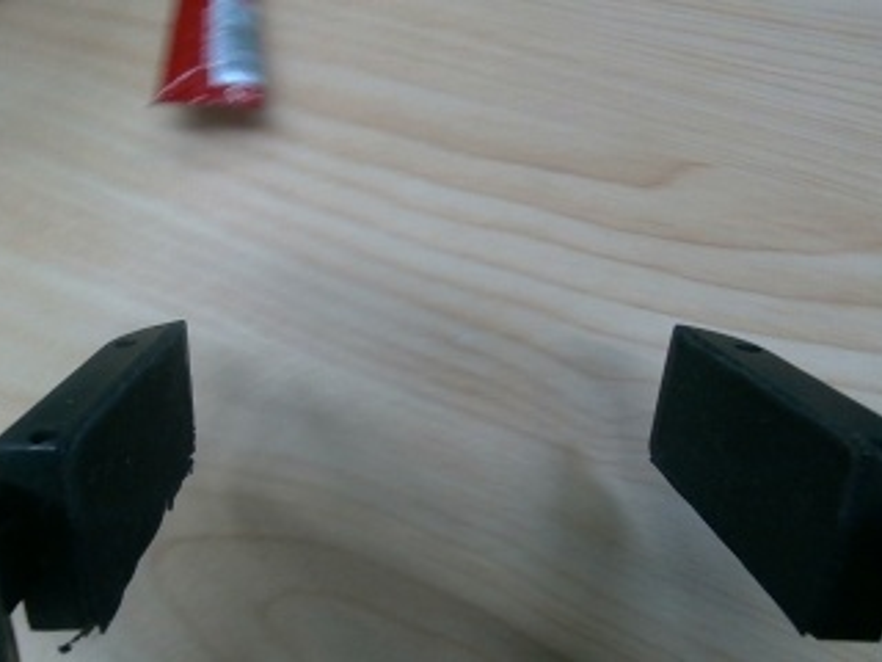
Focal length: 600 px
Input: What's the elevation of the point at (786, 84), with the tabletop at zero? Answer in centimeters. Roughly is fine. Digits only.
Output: 0
